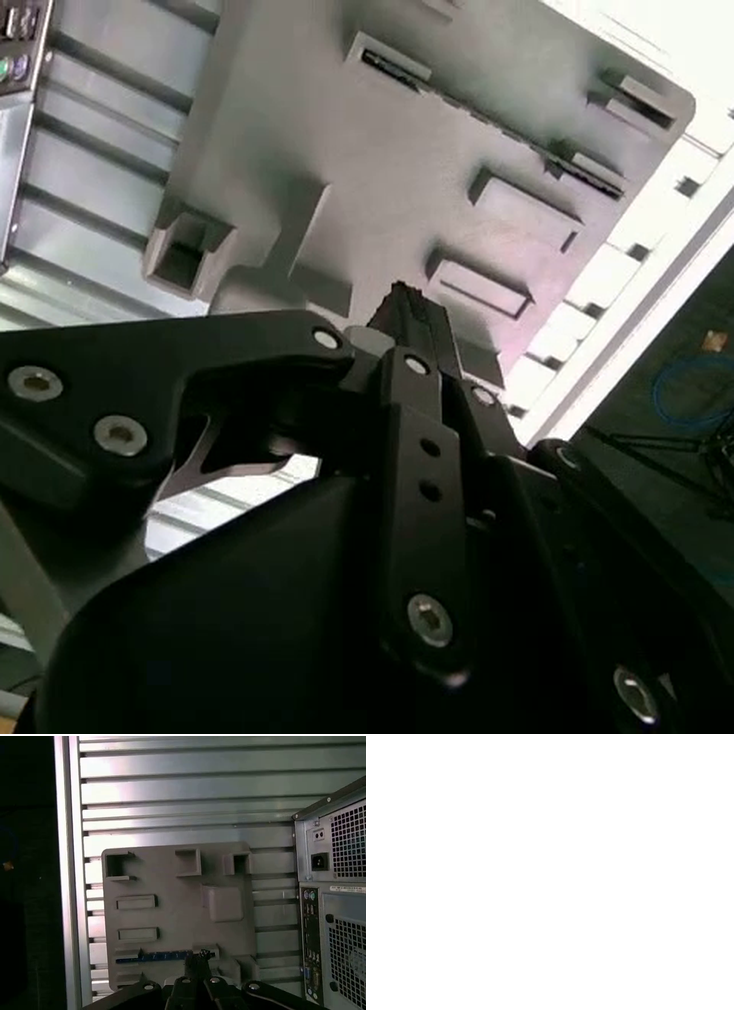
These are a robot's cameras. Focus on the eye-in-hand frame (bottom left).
How far back from the lens is the grey tray near (171,924)?
=> The camera is 331 millimetres from the grey tray near (171,924).
How far back from the lens is the slatted table near (189,799)?
=> The camera is 341 millimetres from the slatted table near (189,799).
How far back from the lens is the spot at pixel (283,970)?
=> The camera is 340 millimetres from the spot at pixel (283,970).
How far back from the lens is the spot at pixel (249,995)?
=> The camera is 104 millimetres from the spot at pixel (249,995).
How far back from the lens is the spot at pixel (245,900)?
=> The camera is 335 millimetres from the spot at pixel (245,900).
How far back from the lens is the spot at pixel (149,792)?
=> The camera is 340 millimetres from the spot at pixel (149,792).
